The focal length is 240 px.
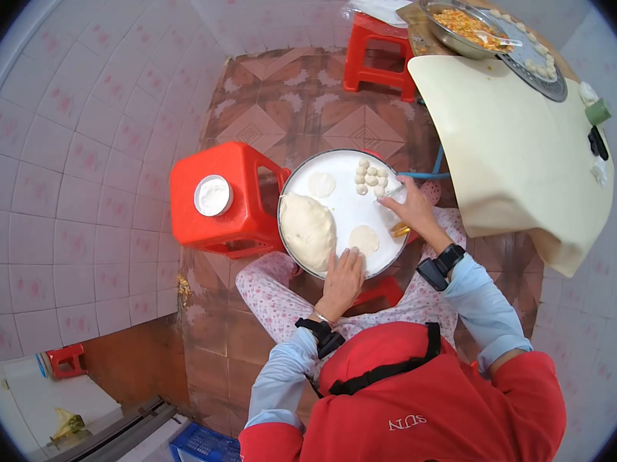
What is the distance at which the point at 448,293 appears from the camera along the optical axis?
0.366 metres

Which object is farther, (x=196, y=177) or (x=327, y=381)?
(x=196, y=177)

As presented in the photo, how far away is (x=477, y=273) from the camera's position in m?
0.332

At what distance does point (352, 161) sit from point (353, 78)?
791mm

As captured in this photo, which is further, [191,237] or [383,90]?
[383,90]

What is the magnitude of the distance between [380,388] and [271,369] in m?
0.188

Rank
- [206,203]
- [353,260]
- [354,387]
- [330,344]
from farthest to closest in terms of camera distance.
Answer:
[206,203] → [353,260] → [330,344] → [354,387]

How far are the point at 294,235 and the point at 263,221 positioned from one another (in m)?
0.200

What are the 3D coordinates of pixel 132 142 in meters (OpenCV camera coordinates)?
(-0.719, -0.363, 0.721)

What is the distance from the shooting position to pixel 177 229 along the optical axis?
67.3 centimetres

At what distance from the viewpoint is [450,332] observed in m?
0.458

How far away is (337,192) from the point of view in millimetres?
596

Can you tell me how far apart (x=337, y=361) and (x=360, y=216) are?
1.140ft

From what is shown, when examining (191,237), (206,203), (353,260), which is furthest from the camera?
(191,237)

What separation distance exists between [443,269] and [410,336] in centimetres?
14.5

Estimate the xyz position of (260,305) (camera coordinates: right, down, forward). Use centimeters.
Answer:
(-12.4, 19.2, 57.9)

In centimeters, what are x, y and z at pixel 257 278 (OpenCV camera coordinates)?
(-13.5, 12.7, 61.1)

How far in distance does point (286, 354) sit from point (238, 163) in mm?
529

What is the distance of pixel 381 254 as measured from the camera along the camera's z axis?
0.568 meters

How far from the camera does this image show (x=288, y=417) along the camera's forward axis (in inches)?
10.01

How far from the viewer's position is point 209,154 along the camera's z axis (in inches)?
26.27

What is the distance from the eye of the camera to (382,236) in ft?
1.872

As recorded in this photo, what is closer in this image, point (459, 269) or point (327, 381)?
point (459, 269)
